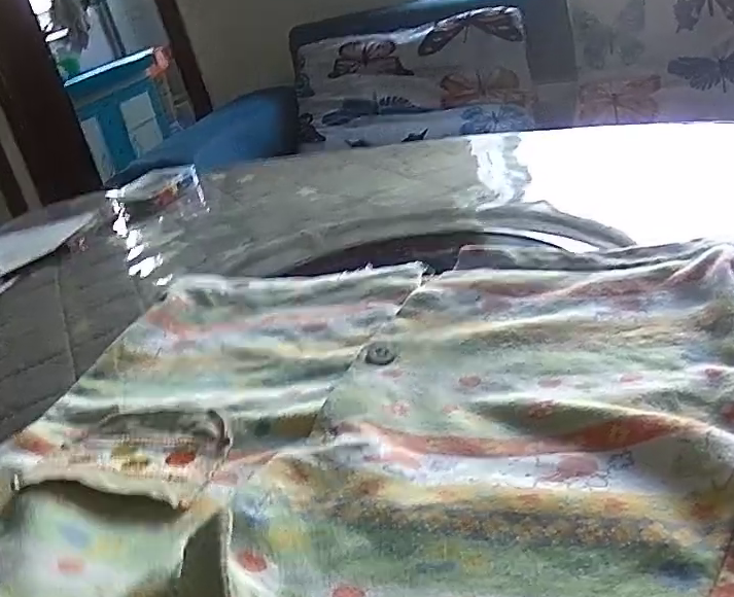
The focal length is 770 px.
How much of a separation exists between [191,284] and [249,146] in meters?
1.393

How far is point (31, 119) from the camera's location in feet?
8.761

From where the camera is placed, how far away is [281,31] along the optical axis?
2179mm

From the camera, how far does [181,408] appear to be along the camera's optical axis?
33.3 cm

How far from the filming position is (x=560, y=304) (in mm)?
361

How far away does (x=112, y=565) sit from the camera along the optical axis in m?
0.236

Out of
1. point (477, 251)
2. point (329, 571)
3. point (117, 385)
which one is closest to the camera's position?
point (329, 571)

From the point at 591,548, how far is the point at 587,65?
1.748m

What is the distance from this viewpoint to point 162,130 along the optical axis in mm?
3827

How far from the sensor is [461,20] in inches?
71.81

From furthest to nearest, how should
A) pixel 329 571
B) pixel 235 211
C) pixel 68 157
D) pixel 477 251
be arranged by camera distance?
1. pixel 68 157
2. pixel 235 211
3. pixel 477 251
4. pixel 329 571

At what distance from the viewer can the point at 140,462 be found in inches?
11.75

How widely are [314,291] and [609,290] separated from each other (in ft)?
0.539

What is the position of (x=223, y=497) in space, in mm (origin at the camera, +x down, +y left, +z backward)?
(73, 52, -272)

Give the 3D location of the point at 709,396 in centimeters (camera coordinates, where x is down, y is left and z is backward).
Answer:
(3.0, -12.6, -25.9)

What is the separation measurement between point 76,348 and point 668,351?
33.4 centimetres

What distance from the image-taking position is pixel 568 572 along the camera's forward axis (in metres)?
0.202

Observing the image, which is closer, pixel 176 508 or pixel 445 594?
pixel 445 594

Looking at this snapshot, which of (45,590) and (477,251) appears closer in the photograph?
(45,590)

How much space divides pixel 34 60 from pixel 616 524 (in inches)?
115.94

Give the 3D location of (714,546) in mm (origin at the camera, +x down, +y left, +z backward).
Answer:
(64, -101, -194)

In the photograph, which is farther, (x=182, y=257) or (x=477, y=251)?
(x=182, y=257)

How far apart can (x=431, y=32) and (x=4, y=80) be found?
1642mm
